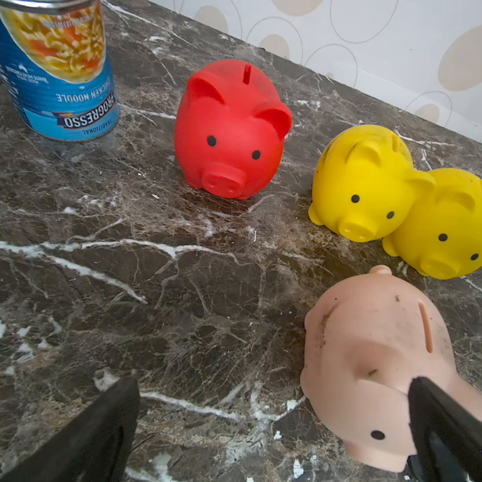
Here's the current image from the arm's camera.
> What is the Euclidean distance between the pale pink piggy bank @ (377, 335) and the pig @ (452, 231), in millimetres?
155 millimetres
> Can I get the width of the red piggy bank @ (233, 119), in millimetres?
90 millimetres
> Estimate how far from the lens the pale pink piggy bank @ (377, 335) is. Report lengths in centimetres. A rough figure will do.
16 centimetres
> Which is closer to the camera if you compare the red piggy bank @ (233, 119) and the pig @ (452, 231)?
the red piggy bank
